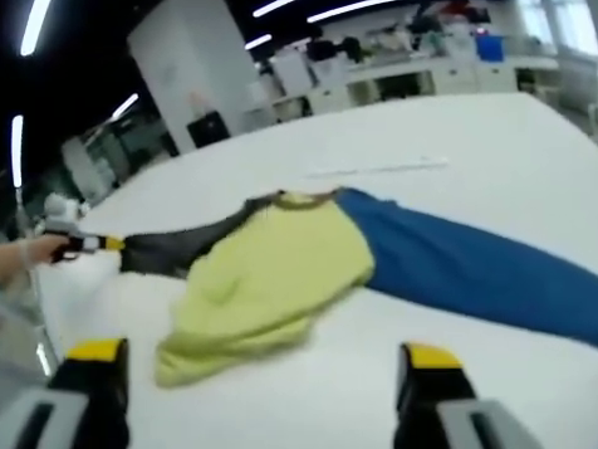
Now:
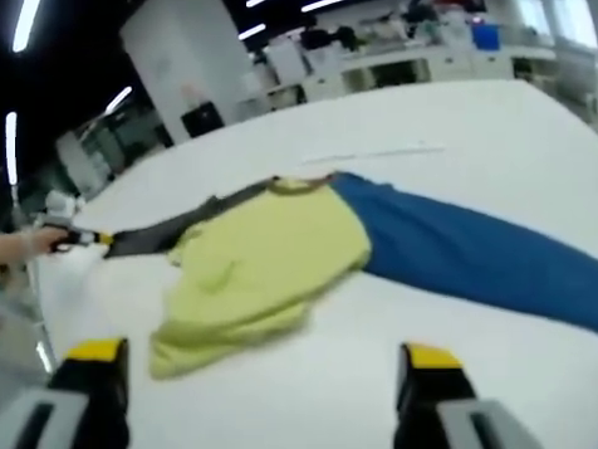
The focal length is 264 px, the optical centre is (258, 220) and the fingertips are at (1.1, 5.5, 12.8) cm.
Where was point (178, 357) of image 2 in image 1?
[184, 367]
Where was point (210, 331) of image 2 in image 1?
[215, 343]
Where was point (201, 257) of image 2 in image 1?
[208, 269]
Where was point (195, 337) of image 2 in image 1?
[201, 348]
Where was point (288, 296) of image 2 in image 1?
[293, 310]
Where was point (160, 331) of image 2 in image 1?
[167, 341]
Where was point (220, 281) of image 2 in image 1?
[227, 292]
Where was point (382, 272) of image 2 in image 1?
[384, 288]
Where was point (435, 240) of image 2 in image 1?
[436, 256]
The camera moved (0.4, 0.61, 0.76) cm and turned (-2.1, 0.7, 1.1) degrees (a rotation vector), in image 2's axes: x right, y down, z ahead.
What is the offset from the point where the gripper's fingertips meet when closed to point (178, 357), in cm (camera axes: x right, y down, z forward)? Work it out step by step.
Match in image 1: (184, 367)
Lens distortion: too large to triangulate
Estimated depth ≈ 23.3 cm
Right of the camera ≈ -8.1 cm
Down from the camera ≈ 13.8 cm
Offset = (right, down, depth) − fingertips = (-8.1, 13.8, 23.3) − (1.1, 5.5, 12.8) = (-9.2, 8.3, 10.5) cm
Would the fingertips close on that exact spot? no
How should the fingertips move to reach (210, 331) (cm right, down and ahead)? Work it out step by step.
Match in image 1: (215, 343)
Lens distortion: small
Without the rotation = (215, 343) rotated by (2.1, -0.7, -1.1) degrees = (215, 332)
Disparity in x = 215 − 210 = 5 px, too small to triangulate
Estimated depth ≈ 23.0 cm
Right of the camera ≈ -4.5 cm
Down from the camera ≈ 10.4 cm
Offset = (right, down, depth) − fingertips = (-4.5, 10.4, 23.0) − (1.1, 5.5, 12.8) = (-5.6, 4.9, 10.2) cm
Would the fingertips close on that exact spot? no
